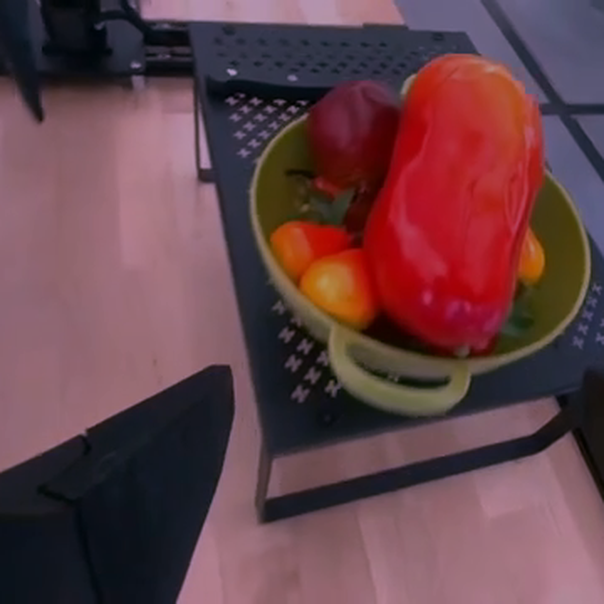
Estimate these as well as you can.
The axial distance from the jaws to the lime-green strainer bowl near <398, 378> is 0.080 metres.
